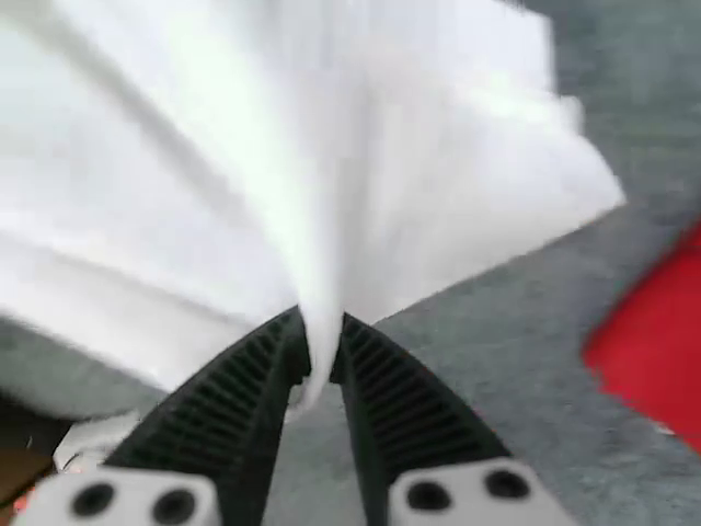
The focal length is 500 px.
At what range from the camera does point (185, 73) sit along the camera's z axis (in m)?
0.16

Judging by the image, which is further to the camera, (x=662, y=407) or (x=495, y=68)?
(x=662, y=407)

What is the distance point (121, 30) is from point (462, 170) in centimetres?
11.8

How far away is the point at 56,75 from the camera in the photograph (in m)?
0.17

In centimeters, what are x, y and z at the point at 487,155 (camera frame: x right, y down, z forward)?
(4.8, -3.4, 16.5)

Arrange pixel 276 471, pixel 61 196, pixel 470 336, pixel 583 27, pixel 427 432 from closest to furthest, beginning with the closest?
pixel 427 432 → pixel 583 27 → pixel 61 196 → pixel 470 336 → pixel 276 471

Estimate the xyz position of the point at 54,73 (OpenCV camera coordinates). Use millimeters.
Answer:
(-97, -61, 166)

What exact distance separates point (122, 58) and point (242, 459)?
13.5 centimetres

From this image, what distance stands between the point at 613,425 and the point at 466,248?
12.4cm

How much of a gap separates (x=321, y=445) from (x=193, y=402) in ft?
0.60

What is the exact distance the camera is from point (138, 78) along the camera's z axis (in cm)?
16.3

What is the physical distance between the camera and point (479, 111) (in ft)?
0.52

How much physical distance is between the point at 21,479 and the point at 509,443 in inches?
10.27

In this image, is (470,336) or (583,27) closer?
(583,27)

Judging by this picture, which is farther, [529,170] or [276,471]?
[276,471]

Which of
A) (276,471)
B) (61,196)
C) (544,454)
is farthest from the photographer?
(276,471)

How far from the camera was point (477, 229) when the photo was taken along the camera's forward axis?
0.18 m

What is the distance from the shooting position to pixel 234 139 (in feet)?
0.55

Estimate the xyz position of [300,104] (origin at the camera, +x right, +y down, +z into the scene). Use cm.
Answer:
(-1.4, -4.9, 15.9)

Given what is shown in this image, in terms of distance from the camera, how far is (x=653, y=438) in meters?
0.23

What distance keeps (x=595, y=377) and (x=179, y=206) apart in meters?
0.19

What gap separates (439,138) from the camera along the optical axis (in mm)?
165

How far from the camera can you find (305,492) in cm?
28.7
